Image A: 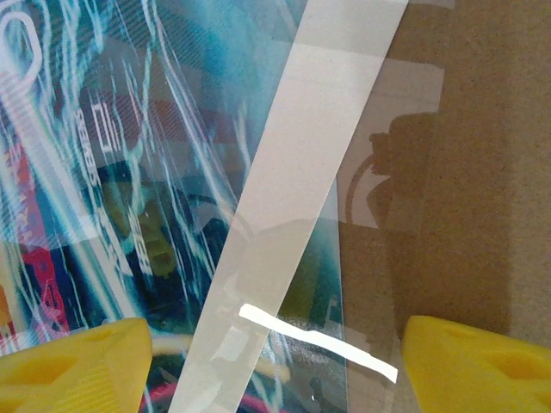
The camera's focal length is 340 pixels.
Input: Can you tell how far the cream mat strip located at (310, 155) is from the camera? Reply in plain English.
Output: The camera is separated from the cream mat strip located at (310, 155) by 9.7 cm.
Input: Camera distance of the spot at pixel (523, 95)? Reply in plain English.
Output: In camera coordinates, the spot at pixel (523, 95) has a depth of 7.7 cm.
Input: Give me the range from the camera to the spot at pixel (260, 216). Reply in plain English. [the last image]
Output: Along the camera's viewing axis, the spot at pixel (260, 216) is 10.6 cm out.
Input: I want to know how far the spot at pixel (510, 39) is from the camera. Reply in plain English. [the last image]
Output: The spot at pixel (510, 39) sits 7.6 cm from the camera.
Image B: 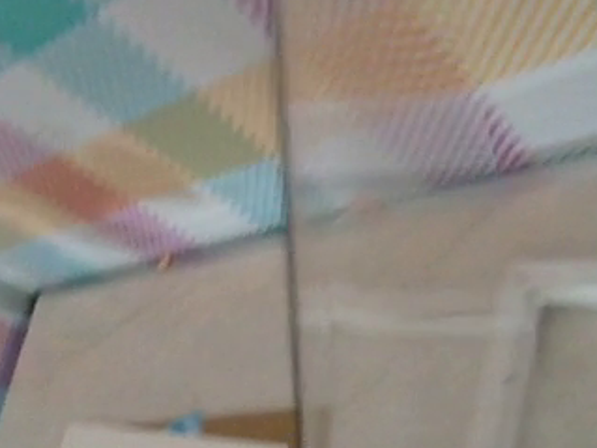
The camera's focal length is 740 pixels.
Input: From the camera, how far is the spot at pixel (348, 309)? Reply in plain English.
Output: The estimated depth of the spot at pixel (348, 309) from the camera is 56.9 cm.
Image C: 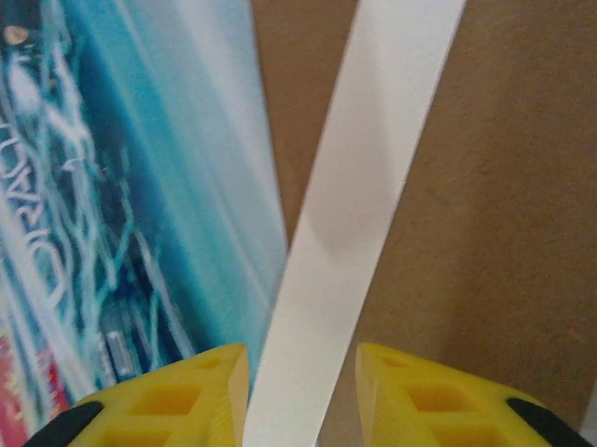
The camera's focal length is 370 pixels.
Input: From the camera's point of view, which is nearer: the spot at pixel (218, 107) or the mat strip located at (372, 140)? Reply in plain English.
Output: In the depth comparison of the spot at pixel (218, 107) and the mat strip located at (372, 140), the closer one is the mat strip located at (372, 140).
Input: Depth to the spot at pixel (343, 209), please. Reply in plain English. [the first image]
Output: The distance from the camera to the spot at pixel (343, 209) is 9.6 cm.
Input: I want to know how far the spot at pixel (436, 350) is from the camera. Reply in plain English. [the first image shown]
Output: The range from the camera to the spot at pixel (436, 350) is 7.8 cm.
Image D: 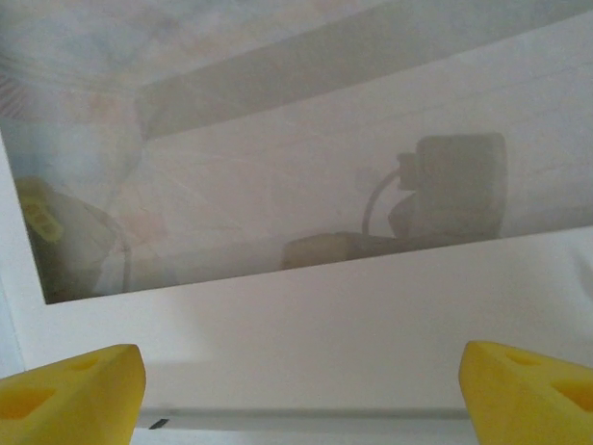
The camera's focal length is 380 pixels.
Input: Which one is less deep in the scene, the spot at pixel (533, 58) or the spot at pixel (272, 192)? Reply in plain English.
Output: Of the spot at pixel (533, 58) and the spot at pixel (272, 192), the lower depth value goes to the spot at pixel (533, 58).
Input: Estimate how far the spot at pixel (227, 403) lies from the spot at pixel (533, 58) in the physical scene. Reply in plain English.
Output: Going straight from the spot at pixel (533, 58) to the spot at pixel (227, 403) covers 16.6 cm.
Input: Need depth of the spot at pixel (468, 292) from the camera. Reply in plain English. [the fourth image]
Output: The camera sees the spot at pixel (468, 292) at a depth of 12.4 cm.
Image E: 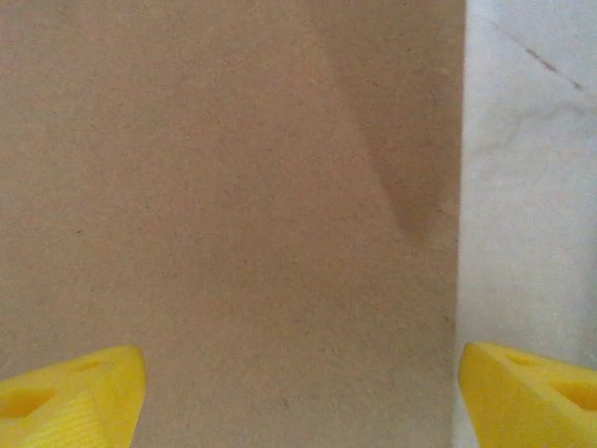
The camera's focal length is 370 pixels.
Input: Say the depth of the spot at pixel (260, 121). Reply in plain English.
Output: The camera depth at the spot at pixel (260, 121) is 11.7 cm.
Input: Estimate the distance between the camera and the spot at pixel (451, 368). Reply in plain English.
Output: The spot at pixel (451, 368) sits 10.5 cm from the camera.
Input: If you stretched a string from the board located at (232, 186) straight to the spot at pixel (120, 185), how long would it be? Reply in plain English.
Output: A string stretched from the board located at (232, 186) to the spot at pixel (120, 185) would measure 4.4 cm.
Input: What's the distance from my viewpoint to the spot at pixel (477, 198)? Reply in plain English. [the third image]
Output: The depth of the spot at pixel (477, 198) is 8.8 cm.
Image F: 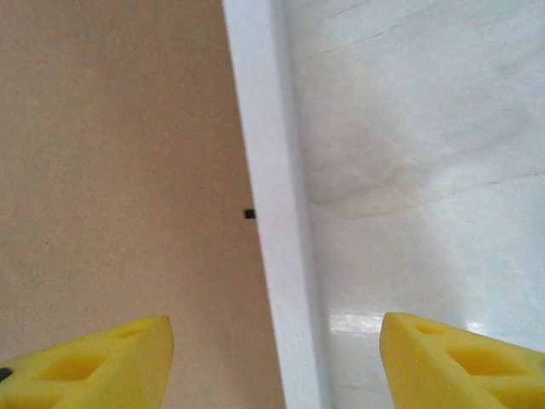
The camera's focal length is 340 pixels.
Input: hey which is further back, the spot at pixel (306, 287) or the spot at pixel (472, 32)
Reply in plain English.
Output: From the camera's viewpoint, the farther of the spot at pixel (306, 287) and the spot at pixel (472, 32) is the spot at pixel (306, 287).
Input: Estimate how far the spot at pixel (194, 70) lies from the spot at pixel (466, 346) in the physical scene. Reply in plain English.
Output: The 3D distance between the spot at pixel (466, 346) and the spot at pixel (194, 70) comes to 15.5 cm.
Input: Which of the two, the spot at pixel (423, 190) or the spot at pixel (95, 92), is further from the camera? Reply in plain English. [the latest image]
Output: Comparing the spot at pixel (423, 190) with the spot at pixel (95, 92), the object at greater depth is the spot at pixel (95, 92).
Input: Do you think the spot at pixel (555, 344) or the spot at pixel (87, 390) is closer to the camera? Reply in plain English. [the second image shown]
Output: Between the spot at pixel (555, 344) and the spot at pixel (87, 390), the one closer to the camera is the spot at pixel (555, 344).
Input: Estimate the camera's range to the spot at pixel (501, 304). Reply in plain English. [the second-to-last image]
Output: In camera coordinates, the spot at pixel (501, 304) has a depth of 10.2 cm.
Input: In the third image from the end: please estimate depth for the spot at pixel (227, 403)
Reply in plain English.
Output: The spot at pixel (227, 403) lies at roughly 15.9 cm from the camera.
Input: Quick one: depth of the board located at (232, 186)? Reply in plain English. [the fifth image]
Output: Along the camera's viewing axis, the board located at (232, 186) is 12.0 cm out.
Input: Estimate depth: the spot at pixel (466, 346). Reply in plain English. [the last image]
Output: Seen from the camera, the spot at pixel (466, 346) lies at a depth of 7.0 cm.
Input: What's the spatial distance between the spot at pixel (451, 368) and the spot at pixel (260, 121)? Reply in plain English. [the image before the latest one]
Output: As the crow flies, the spot at pixel (451, 368) to the spot at pixel (260, 121) is 9.4 cm.
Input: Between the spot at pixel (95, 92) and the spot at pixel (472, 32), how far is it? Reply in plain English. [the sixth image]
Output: The spot at pixel (472, 32) and the spot at pixel (95, 92) sit about 18.1 cm from each other.
